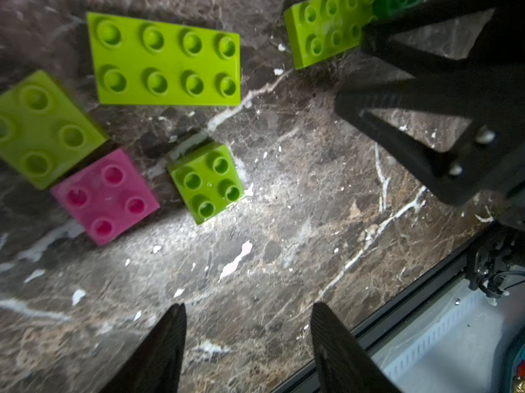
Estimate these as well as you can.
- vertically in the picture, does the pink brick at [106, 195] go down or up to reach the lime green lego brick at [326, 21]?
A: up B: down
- A
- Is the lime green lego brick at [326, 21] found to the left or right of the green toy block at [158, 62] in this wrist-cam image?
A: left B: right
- B
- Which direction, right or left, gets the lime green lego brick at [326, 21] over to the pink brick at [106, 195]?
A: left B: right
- A
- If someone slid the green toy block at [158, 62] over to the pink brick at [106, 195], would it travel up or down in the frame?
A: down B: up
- A
